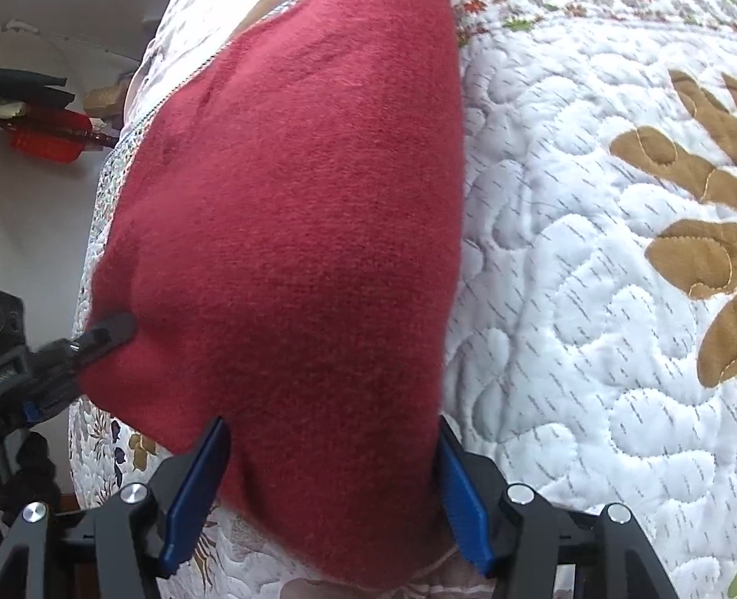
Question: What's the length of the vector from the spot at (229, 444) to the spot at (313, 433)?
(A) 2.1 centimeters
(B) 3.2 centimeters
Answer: B

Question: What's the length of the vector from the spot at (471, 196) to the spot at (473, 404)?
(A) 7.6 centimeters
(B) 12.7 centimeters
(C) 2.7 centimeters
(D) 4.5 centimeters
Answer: A

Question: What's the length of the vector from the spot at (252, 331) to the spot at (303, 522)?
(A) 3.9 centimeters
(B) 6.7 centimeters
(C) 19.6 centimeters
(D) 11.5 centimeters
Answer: B

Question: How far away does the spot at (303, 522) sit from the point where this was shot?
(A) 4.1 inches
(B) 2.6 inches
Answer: A

